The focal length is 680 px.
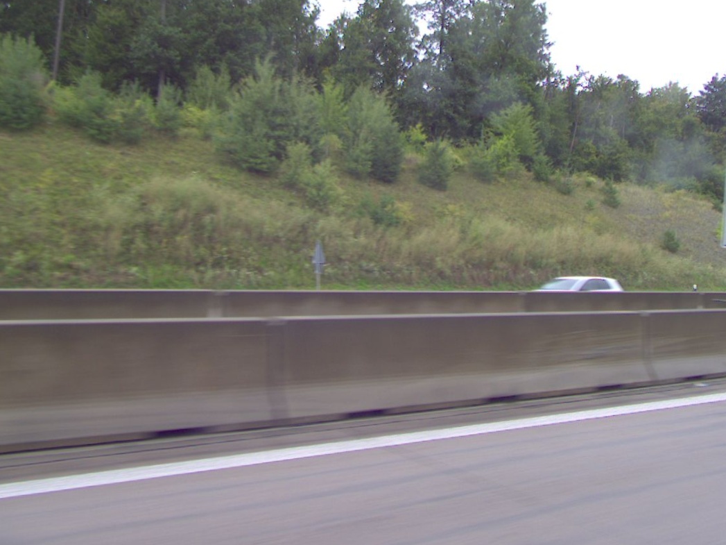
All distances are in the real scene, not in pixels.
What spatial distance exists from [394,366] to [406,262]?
30.5 meters

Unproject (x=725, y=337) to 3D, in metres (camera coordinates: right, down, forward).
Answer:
(5.95, 1.03, 11.60)

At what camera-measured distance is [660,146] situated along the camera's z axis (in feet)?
51.6

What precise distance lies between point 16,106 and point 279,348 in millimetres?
33719

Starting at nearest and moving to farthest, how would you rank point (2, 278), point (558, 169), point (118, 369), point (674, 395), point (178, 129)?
point (118, 369), point (674, 395), point (2, 278), point (178, 129), point (558, 169)

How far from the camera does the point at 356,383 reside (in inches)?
288

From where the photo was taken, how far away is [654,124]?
51.8ft

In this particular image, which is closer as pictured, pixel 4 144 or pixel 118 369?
pixel 118 369

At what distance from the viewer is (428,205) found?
4591cm

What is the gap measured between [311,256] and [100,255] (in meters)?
9.22

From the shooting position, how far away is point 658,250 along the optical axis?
15.9 metres

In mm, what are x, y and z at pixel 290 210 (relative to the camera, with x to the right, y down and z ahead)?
(-3906, -3196, 36031)

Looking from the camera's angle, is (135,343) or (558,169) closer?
(135,343)

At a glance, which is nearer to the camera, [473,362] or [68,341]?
[68,341]

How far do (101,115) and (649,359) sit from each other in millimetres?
33791

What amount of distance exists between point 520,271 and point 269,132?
1763 cm

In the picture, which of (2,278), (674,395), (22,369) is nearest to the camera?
(22,369)

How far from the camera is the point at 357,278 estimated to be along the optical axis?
115 ft

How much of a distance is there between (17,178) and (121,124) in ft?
29.3

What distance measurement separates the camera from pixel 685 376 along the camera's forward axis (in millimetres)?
10615

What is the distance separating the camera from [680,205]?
15700mm

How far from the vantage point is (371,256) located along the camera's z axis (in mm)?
37052

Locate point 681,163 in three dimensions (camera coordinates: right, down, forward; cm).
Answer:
(707, -233, 1563)
